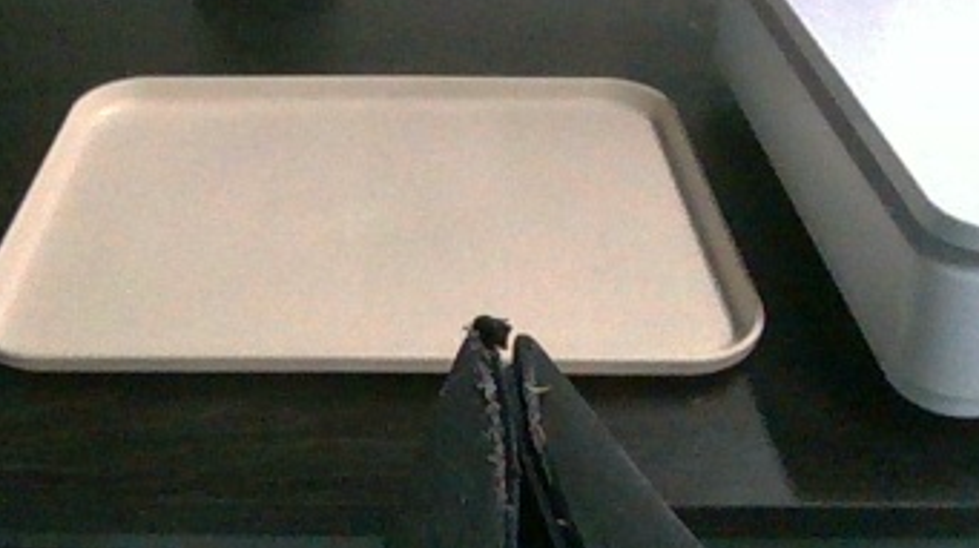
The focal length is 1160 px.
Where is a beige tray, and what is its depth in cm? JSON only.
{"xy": [245, 222], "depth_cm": 51.3}
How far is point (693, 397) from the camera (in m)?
0.413
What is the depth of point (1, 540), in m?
0.381
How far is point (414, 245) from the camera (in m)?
0.495
